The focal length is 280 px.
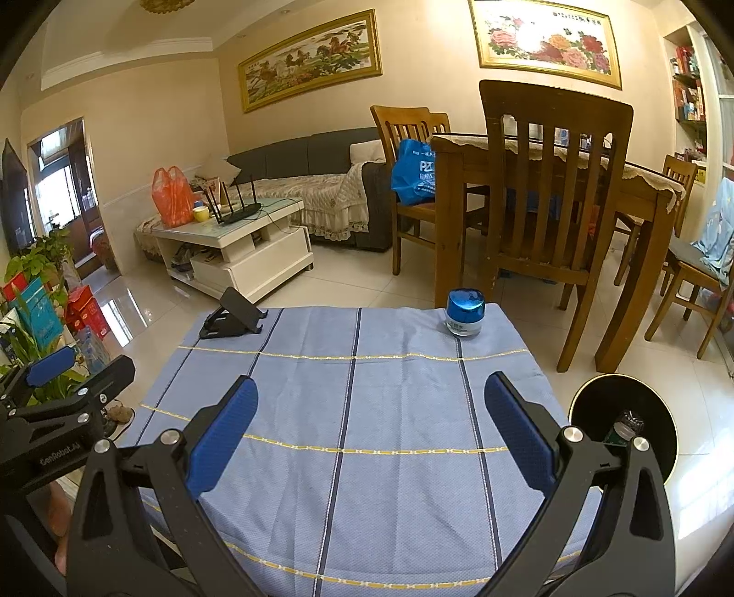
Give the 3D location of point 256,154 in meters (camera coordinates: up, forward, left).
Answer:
(1.623, 2.764, 1.297)

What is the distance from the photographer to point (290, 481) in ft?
0.864

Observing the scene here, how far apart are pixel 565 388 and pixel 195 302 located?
6.548 feet

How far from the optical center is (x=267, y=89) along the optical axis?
2434mm

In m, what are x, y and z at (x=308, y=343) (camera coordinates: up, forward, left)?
(-0.080, 0.468, 0.103)

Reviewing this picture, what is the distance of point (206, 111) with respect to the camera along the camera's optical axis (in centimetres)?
264.4

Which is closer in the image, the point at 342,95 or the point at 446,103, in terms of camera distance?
the point at 446,103

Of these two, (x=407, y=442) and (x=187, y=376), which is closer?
(x=407, y=442)

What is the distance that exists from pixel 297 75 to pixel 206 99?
57.11 inches

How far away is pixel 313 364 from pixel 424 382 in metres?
0.170

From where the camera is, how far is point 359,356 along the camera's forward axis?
43.2 centimetres

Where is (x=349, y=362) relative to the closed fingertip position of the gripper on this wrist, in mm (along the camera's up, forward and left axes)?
(-64, 293, 32)

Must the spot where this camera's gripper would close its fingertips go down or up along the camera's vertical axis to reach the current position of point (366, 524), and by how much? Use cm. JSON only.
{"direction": "down", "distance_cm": 19.0}

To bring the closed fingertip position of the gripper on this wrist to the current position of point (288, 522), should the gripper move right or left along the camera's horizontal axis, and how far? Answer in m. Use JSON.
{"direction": "left", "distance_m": 0.086}

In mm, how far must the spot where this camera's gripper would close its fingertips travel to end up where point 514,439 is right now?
71

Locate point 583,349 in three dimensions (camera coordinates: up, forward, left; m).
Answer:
(-0.223, 0.924, -0.897)

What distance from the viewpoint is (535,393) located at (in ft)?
1.063

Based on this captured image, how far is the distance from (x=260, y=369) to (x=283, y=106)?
3.107 metres

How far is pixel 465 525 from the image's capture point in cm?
19.7

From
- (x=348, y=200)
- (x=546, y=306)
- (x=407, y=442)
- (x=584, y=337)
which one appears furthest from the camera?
(x=348, y=200)

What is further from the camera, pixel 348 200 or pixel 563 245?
pixel 348 200

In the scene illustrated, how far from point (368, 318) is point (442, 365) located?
0.164m

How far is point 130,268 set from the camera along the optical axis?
7.703 ft

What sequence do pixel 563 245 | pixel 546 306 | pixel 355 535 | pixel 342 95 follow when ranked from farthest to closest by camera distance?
pixel 342 95
pixel 546 306
pixel 563 245
pixel 355 535

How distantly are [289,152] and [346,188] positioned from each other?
4.384 ft

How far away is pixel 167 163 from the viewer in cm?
243.8

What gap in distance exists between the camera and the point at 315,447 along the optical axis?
30.4 centimetres
